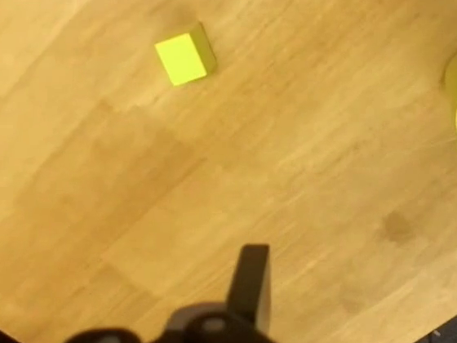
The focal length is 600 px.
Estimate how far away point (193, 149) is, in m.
0.52
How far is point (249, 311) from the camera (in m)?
0.12
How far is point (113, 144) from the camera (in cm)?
51.3
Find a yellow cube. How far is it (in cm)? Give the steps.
Position in the image: (184, 51)
Edges: (164, 67), (209, 46)
Apparent size = √((209 - 164)² + (67 - 46)²) = 50 px
Real size ≈ 3.8 cm
Depth = focal length × real size / apparent size = 600 × 3.8 / 50 = 45.6 cm
